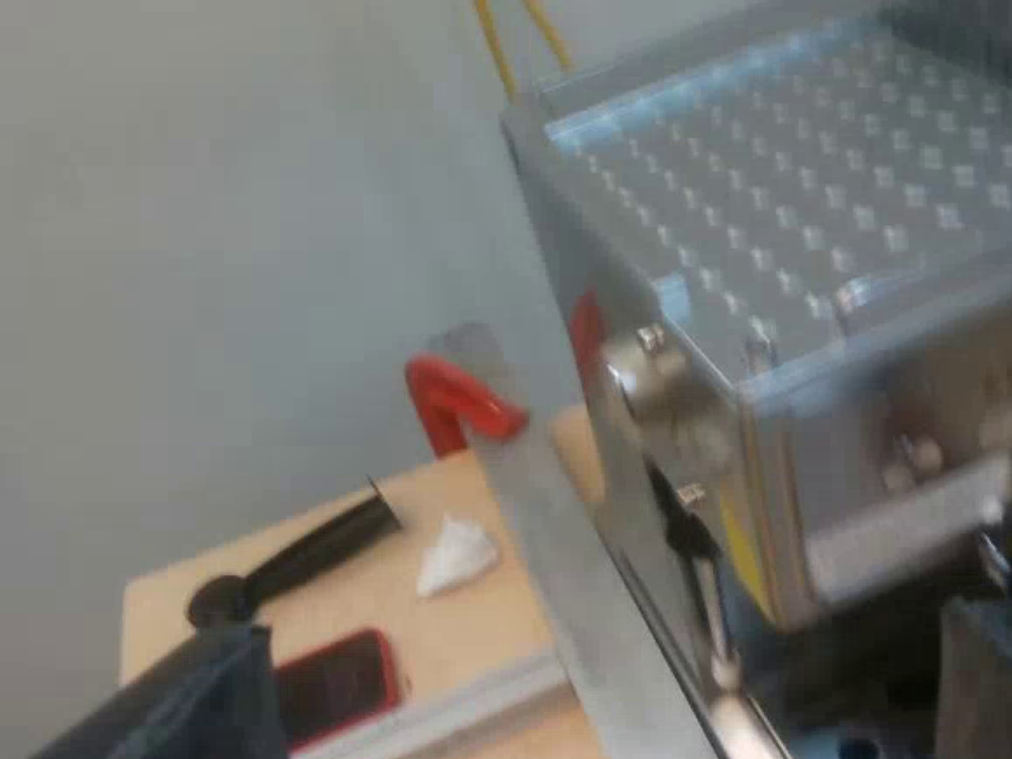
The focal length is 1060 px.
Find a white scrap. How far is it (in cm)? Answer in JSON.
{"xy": [464, 550], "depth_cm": 69.3}
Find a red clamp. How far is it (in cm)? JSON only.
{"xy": [444, 392], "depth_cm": 75.1}
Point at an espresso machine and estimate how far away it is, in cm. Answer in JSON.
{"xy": [927, 373], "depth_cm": 29.1}
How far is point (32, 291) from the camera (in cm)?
86.8
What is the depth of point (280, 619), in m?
0.72
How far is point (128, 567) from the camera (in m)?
1.04
